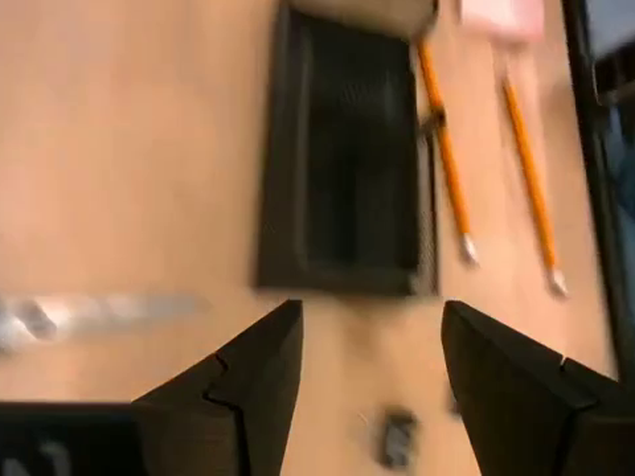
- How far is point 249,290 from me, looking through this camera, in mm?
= 243
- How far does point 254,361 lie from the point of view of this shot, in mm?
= 70
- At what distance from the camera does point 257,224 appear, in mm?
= 252
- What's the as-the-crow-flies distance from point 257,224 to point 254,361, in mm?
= 186
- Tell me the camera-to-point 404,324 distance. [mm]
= 273
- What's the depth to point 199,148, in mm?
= 248
